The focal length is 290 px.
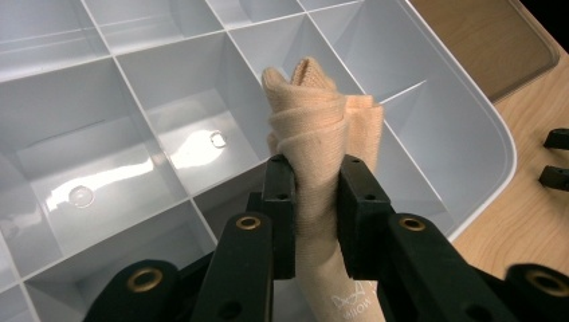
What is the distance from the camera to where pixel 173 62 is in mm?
164

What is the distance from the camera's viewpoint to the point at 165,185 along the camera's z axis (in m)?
0.175

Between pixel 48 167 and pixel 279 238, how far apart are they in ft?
0.507

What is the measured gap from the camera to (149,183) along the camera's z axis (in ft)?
0.569

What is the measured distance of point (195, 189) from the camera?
180 mm

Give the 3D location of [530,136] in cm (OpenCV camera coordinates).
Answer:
(27.6, -2.8, 32.4)

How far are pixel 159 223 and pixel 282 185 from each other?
0.078 meters

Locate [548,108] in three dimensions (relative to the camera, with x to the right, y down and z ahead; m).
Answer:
(0.327, -0.066, 0.359)

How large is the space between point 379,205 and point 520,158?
318 millimetres

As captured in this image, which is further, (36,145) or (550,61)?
(550,61)

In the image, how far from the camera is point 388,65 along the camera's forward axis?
0.227 m

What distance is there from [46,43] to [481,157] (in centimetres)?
29.0

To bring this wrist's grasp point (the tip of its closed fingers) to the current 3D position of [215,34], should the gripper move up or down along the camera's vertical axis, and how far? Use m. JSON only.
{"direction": "up", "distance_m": 0.079}

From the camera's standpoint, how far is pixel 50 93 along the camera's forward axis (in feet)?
0.448

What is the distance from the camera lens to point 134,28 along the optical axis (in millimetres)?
207

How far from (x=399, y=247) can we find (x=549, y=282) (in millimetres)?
26

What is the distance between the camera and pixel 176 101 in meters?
0.199

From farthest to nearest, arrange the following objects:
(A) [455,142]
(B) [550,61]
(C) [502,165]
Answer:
(B) [550,61] → (A) [455,142] → (C) [502,165]

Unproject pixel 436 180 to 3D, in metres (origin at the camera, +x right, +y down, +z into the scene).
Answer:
(0.114, 0.014, 0.218)

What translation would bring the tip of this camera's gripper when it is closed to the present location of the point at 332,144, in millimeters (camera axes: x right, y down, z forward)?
(5, -13, -26)

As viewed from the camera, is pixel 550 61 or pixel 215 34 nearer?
pixel 215 34

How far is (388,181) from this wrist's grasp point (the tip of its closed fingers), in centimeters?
10.3

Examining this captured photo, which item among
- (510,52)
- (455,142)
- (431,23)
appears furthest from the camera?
(510,52)

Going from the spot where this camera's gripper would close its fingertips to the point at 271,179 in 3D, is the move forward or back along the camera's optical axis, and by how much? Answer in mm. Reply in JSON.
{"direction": "back", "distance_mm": 29}

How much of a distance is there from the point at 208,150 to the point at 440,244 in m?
0.158

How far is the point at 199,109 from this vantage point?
20.2cm

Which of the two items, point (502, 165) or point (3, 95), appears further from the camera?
point (502, 165)
